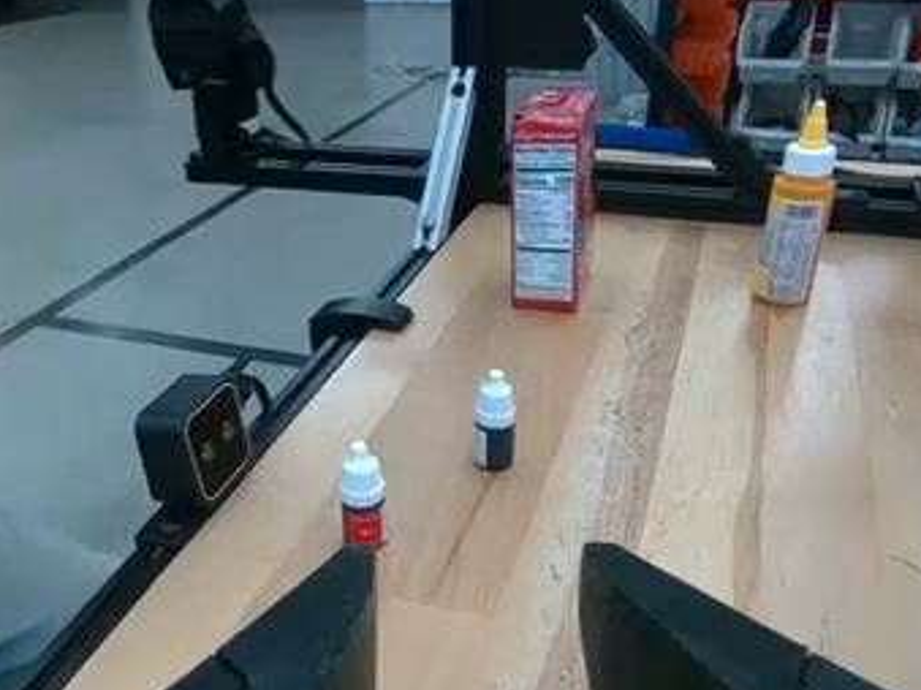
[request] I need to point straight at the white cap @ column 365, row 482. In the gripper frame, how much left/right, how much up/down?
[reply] 2.0 centimetres to the left / 9.0 centimetres down
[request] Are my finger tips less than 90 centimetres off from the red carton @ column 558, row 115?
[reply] yes
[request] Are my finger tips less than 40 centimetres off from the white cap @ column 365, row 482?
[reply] yes
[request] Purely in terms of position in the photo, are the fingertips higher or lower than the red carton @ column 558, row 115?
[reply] lower
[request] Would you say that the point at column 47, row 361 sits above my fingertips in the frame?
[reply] yes
